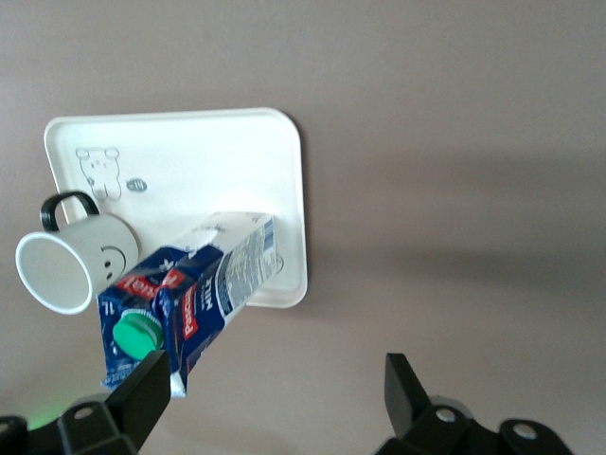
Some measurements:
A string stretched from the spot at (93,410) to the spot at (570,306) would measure 408 mm.
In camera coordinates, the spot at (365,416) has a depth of 465 mm.
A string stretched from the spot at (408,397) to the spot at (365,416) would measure 399 mm.
